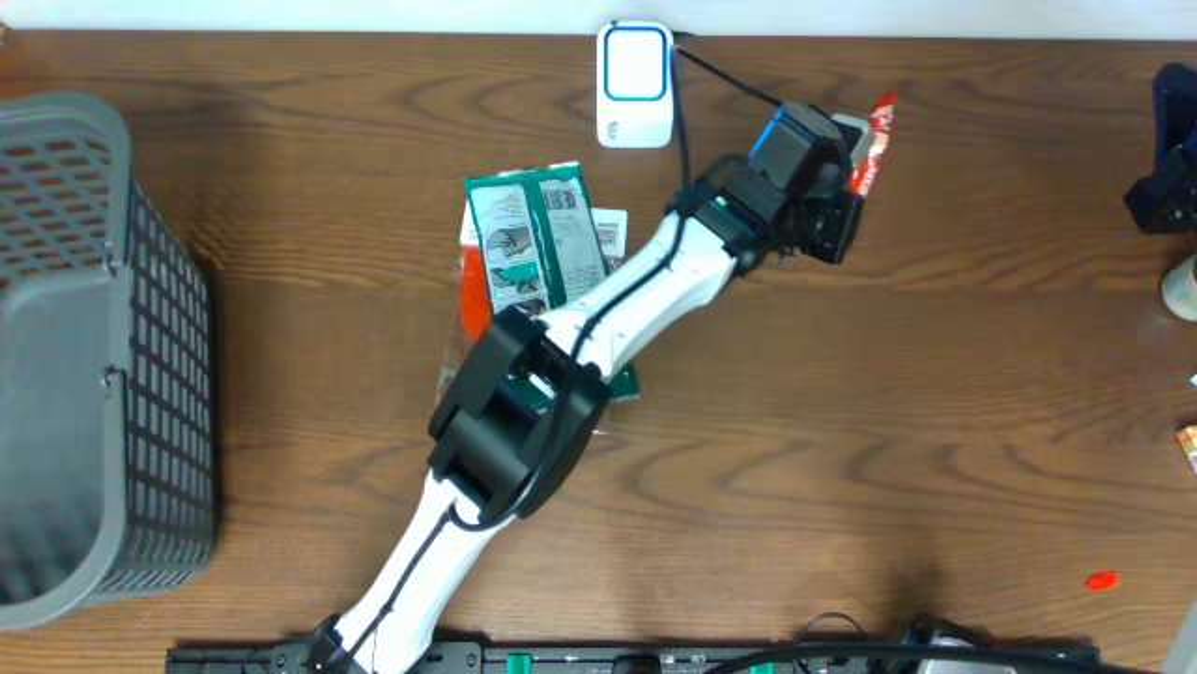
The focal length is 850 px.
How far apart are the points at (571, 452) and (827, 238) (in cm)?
36.7
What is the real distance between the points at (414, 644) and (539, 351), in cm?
28.4
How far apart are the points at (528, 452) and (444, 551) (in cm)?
11.7
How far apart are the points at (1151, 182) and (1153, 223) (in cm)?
2.4
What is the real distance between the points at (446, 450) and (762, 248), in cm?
29.0
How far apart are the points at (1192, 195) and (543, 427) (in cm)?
38.6
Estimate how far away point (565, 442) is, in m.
0.535
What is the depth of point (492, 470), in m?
0.566
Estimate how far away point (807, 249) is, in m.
0.810
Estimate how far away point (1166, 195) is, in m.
0.456
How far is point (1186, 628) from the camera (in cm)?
40.3
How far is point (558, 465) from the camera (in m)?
0.555
